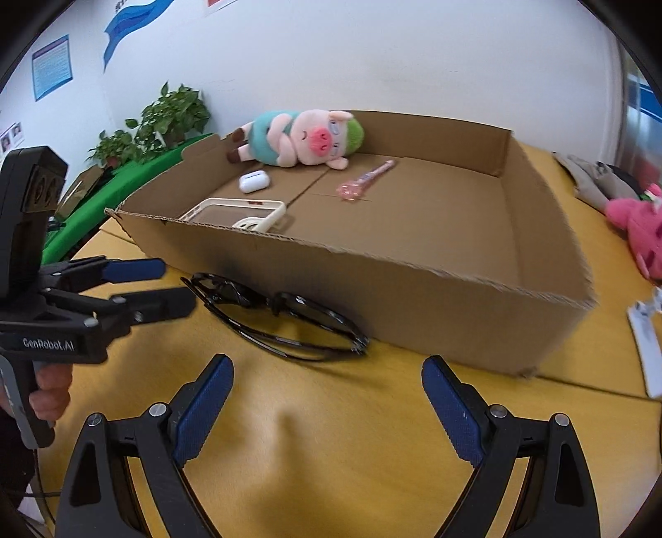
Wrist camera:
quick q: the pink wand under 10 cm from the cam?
No.
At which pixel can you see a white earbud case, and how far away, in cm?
(253, 181), 31.5 cm
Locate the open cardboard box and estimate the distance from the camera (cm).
(414, 298), 10.7 cm
